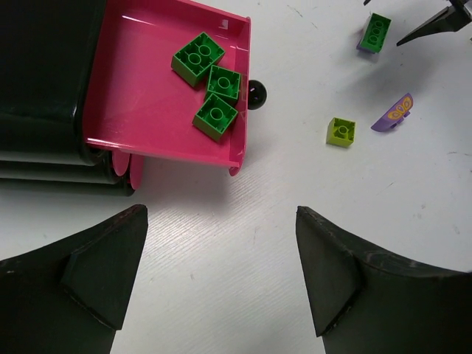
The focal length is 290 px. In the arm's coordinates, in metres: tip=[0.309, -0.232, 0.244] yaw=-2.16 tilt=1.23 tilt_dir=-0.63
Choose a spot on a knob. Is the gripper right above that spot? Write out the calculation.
Knob: at (256, 95)
Where the gripper would land: (211, 253)
Error right in the picture ≈ 0.039 m
Error up in the picture ≈ 0.144 m
Picture right, in the arm's axes = (cos(yaw), sin(yaw)) = (cos(-2.16), sin(-2.16)) = (-0.556, -0.831)
Picture up, in the arm's axes = (-sin(yaw), cos(yaw)) = (0.831, -0.556)
Move = error right × picture right + error up × picture up = 0.039 × (-0.556, -0.831) + 0.144 × (0.831, -0.556) = (0.098, -0.112) m
Target = tip + move = (0.309, -0.232) + (0.098, -0.112) = (0.407, -0.344) m
Length of the move = √(0.098² + (-0.112)²) = 0.149 m
Lined up (within 0.02 m)? 0.149 ≥ 0.02, so no
